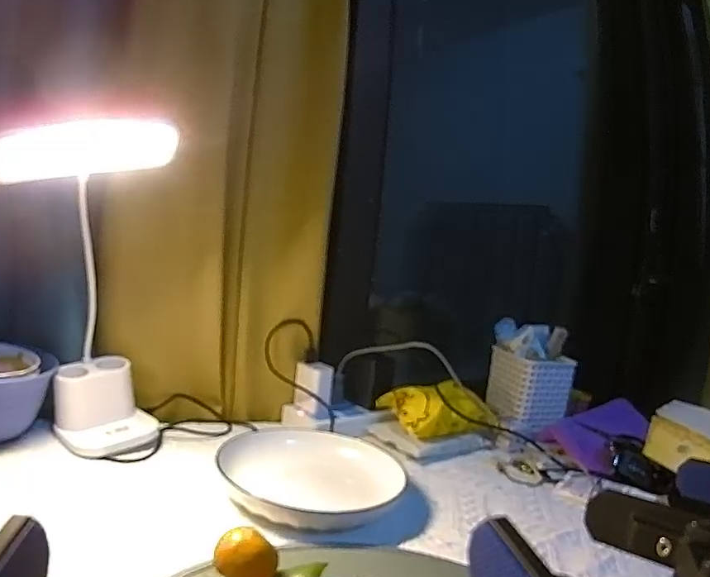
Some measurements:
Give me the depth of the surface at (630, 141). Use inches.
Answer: Roughly 44 inches
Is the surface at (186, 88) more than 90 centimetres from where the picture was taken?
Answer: Nope
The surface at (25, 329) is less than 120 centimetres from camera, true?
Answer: Yep
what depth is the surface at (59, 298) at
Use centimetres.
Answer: Roughly 47 centimetres
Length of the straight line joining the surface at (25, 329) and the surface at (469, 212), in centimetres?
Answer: Roughly 69 centimetres
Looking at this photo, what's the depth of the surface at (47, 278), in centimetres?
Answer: Roughly 47 centimetres
